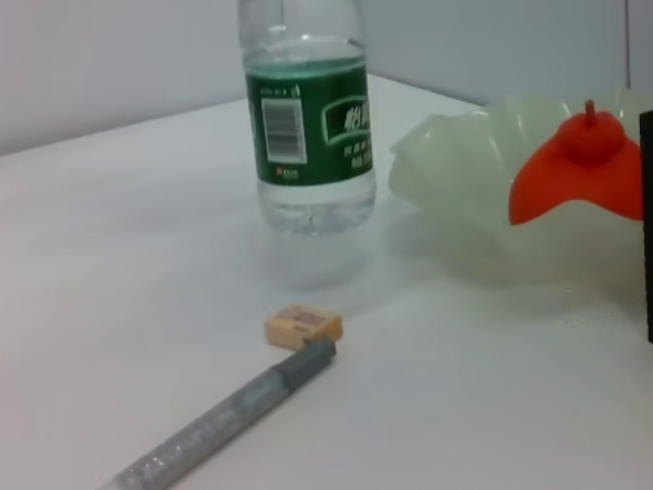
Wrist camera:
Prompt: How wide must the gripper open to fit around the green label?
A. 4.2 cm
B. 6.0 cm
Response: B.

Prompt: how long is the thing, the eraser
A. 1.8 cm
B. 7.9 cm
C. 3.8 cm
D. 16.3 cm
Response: C.

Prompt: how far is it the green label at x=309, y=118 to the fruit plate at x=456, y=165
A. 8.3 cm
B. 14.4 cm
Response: B.

